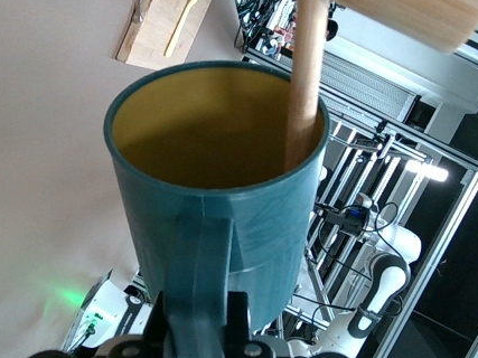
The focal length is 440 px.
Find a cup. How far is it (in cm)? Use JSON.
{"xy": [218, 216], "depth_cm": 13.0}
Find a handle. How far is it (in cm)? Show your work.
Location: (198, 266)
Endpoints: (163, 300), (226, 303)
Apparent size = sqrt((226 - 163)^2 + (303 - 300)^2) = 63 px
True size: about 1.7 cm
Depth = focal length * true size / apparent size = 440 * 1.7 / 63 = 11.9 cm
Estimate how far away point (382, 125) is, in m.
1.792
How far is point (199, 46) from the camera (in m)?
1.057
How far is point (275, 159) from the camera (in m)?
0.189
